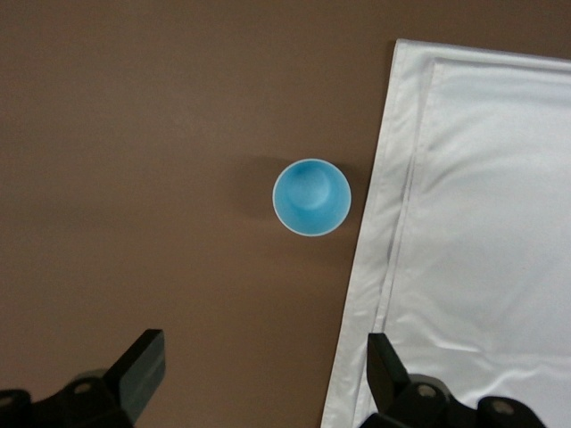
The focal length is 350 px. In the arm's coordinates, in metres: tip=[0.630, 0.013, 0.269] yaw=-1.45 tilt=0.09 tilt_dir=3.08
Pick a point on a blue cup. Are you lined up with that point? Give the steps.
Blue cup: pixel (312, 198)
Going straight down, the gripper lands at: (283, 229)
Gap right in the image ≈ 0.036 m
Gap up in the image ≈ 0.039 m
Image right, in the arm's axes = (cos(yaw), sin(yaw)) = (cos(-1.45), sin(-1.45)) = (0.121, -0.993)
Image up, in the arm's axes = (-sin(yaw), cos(yaw)) = (0.993, 0.121)
Move = gap right × image right + gap up × image up = 0.036 × (0.121, -0.993) + 0.039 × (0.993, 0.121) = (0.043, -0.031) m
Goal = tip + move = (0.630, 0.013) + (0.043, -0.031) = (0.673, -0.018) m
Length of the move = √(0.043² + (-0.031)²) = 0.053 m
Lined up (within 0.02 m)? 0.053 ≥ 0.02, so no
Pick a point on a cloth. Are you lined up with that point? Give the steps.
Cloth: pixel (482, 241)
Going straight down, the gripper lands at: (283, 229)
Gap right in the image ≈ 0.247 m
Gap up in the image ≈ -0.018 m
Image right, in the arm's axes = (cos(yaw), sin(yaw)) = (cos(-1.45), sin(-1.45)) = (0.121, -0.993)
Image up, in the arm's axes = (-sin(yaw), cos(yaw)) = (0.993, 0.121)
Move = gap right × image right + gap up × image up = 0.247 × (0.121, -0.993) + (-0.018) × (0.993, 0.121) = (0.012, -0.247) m
Goal = tip + move = (0.630, 0.013) + (0.012, -0.247) = (0.642, -0.234) m
Length of the move = √(0.012² + (-0.247)²) = 0.247 m
Lined up (within 0.02 m)? 0.247 ≥ 0.02, so no
